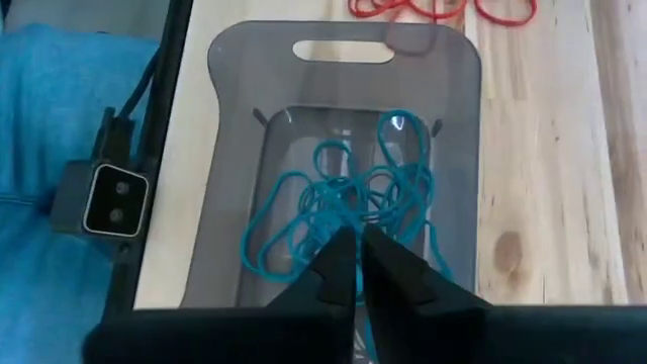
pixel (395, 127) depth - 232 millimeters.
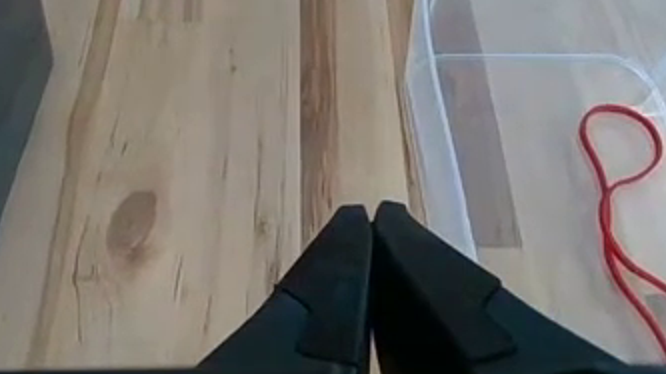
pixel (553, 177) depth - 279 millimeters.
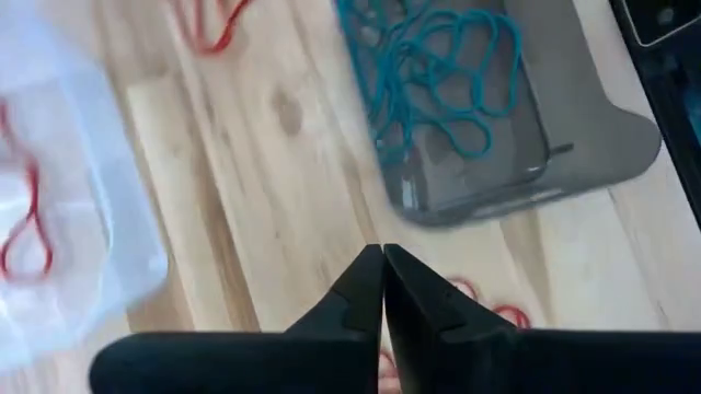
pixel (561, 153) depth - 247 millimeters.
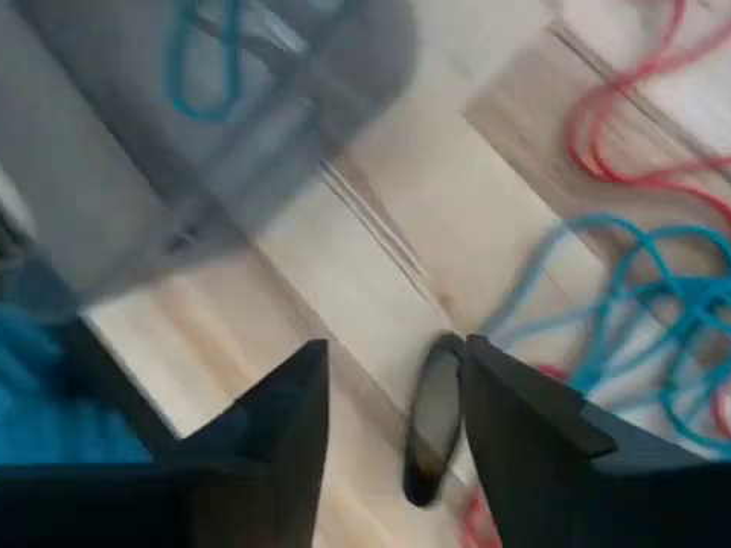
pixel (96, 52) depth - 202 millimeters.
